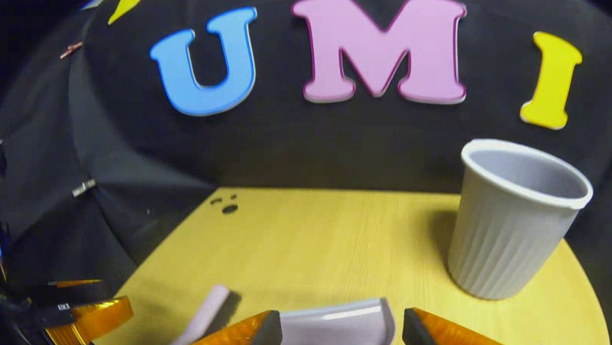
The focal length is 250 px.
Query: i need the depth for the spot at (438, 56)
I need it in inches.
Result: The depth is 13.6 inches.
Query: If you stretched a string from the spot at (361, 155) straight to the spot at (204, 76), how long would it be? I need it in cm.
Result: The distance is about 41.6 centimeters.
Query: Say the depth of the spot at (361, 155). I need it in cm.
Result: Approximately 53.8 centimeters.
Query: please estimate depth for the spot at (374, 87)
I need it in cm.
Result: The spot at (374, 87) sits about 42.4 centimeters away.
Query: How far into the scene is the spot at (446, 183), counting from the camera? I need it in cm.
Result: About 50.9 centimeters from the camera.
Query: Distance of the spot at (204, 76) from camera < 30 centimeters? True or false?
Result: False
